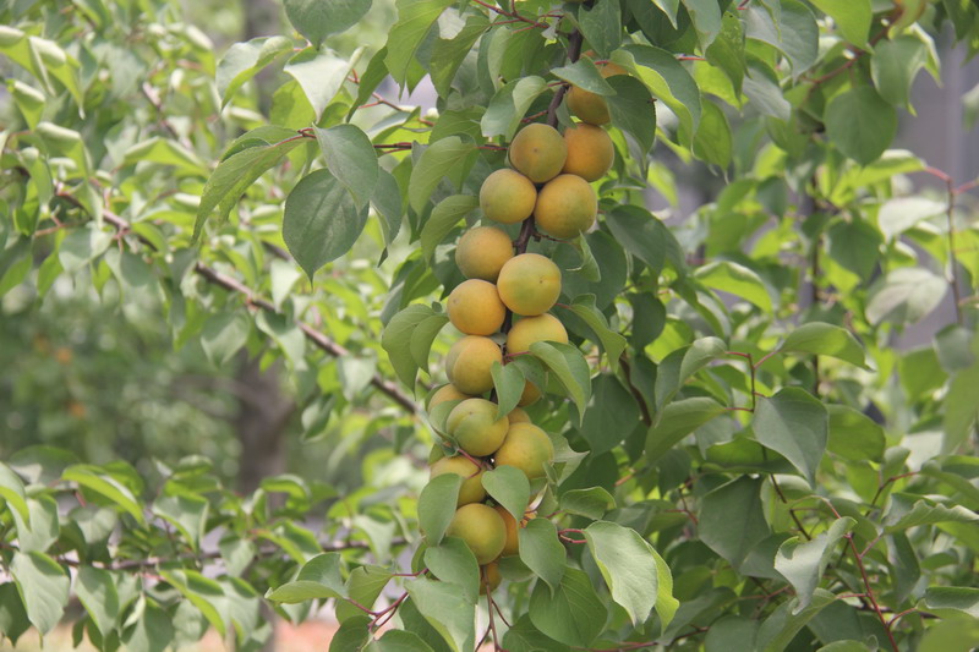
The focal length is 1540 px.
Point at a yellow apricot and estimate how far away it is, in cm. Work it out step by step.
Location: (565, 207)
Opposite edges: (546, 231), (586, 181)
Size in pixels = sqrt((586 - 546)^2 + (231 - 181)^2) = 64 px
Physical size: about 4.2 cm
Distance = focal length * physical size / size in pixels = 1540 * 4.2 / 64 = 101.1 cm
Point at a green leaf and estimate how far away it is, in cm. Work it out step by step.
Location: (321, 220)
Opposite edges: (311, 278), (328, 170)
Size in pixels = sqrt((328 - 311)^2 + (278 - 170)^2) = 109 px
Physical size: about 7.1 cm
Distance = focal length * physical size / size in pixels = 1540 * 7.1 / 109 = 100.3 cm
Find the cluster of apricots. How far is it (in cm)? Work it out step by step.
Location: (528, 302)
Opposite edges: (483, 589), (572, 97)
Size in pixels = sqrt((572 - 483)^2 + (589 - 97)^2) = 500 px
Physical size: about 31.9 cm
Distance = focal length * physical size / size in pixels = 1540 * 31.9 / 500 = 98.3 cm
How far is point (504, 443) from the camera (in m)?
0.964
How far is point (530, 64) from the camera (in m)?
1.094
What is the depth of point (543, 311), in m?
0.979
